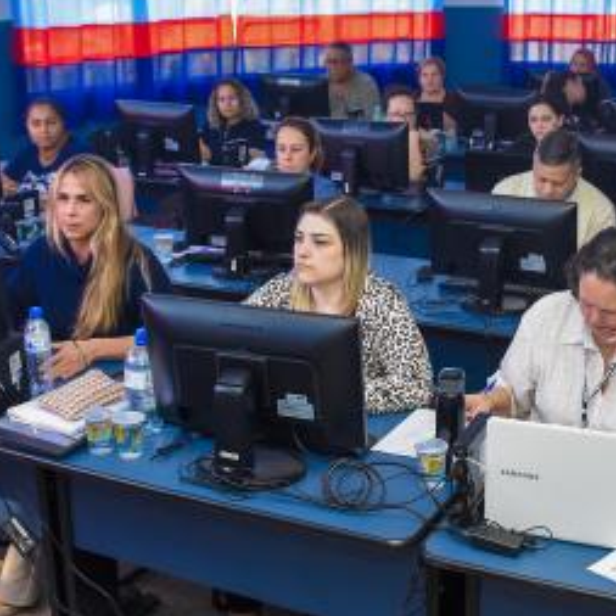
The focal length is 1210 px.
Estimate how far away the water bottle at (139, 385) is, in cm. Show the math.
Edges: (137, 329), (153, 432)
True size ≈ 26.0 cm
Size in pixels = √((153 - 137)² + (432 - 329)²) = 104 px
Depth = focal length · true size / size in pixels = 1210 · 26.0 / 104 = 302.5 cm
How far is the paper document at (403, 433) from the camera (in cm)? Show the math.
Edges: (382, 453), (433, 409)
True size ≈ 16.3 cm
Size in pixels = √((433 - 382)² + (453 - 409)²) = 67 px
Depth = focal length · true size / size in pixels = 1210 · 16.3 / 67 = 294.4 cm
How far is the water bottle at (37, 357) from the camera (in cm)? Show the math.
Edges: (34, 306), (42, 393)
True size ≈ 23.2 cm
Size in pixels = √((42 - 34)² + (393 - 306)²) = 87 px
Depth = focal length · true size / size in pixels = 1210 · 23.2 / 87 = 322.7 cm
